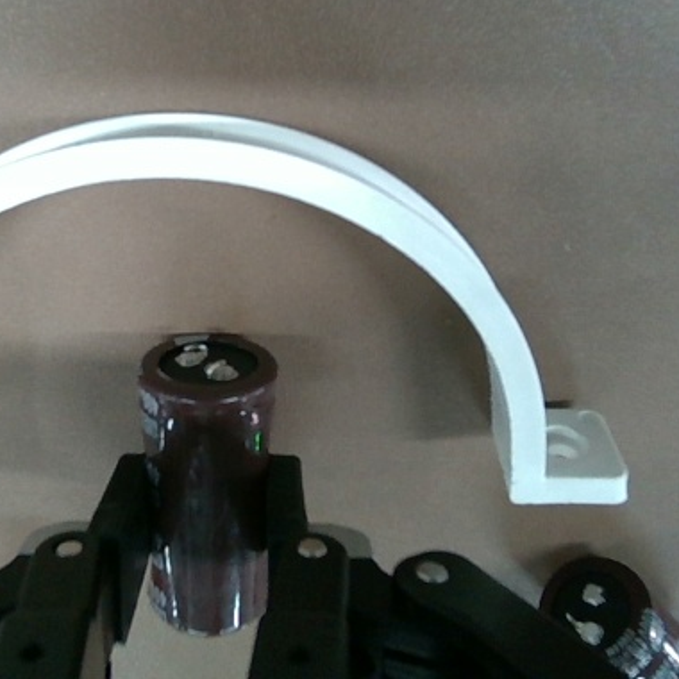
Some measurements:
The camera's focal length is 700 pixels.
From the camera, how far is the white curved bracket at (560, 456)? 0.155 meters.
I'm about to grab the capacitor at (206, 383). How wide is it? 0.024 meters.
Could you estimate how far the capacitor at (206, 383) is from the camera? 0.142 meters.
